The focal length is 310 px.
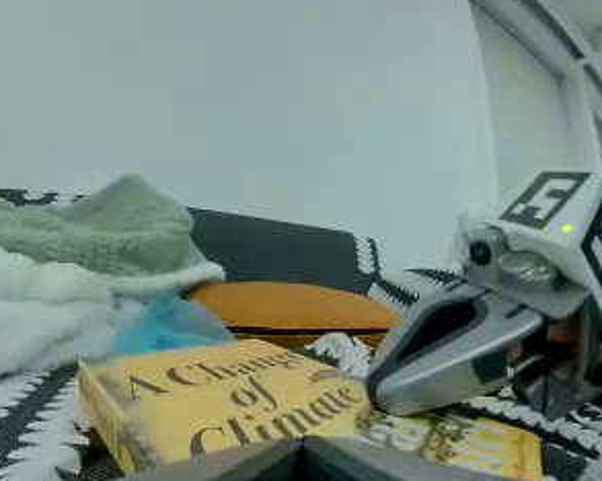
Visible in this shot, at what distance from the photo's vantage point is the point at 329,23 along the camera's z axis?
3.050 ft

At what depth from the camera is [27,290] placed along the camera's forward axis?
0.767 ft

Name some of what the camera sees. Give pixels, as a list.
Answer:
- book [222, 391]

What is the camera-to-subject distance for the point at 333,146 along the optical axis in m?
0.85

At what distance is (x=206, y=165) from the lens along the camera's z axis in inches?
27.97

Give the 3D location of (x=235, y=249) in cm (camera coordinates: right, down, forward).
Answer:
(-13.1, 1.7, 61.5)

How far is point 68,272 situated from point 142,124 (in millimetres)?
502

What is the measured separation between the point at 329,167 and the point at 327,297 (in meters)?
0.43

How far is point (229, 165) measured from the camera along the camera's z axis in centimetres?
73.2

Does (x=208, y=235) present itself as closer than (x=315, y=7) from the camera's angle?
Yes

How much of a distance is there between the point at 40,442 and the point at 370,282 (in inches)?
26.43

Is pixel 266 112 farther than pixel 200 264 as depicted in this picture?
Yes

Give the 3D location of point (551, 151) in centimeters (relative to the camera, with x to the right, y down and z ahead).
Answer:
(138.2, -54.9, 147.1)

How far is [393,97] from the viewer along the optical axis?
38.47 inches

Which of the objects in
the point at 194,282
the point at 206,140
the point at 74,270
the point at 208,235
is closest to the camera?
the point at 74,270

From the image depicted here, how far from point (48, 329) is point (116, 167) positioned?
0.50 m

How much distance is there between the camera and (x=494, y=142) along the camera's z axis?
1.19m

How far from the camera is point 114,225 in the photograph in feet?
1.39
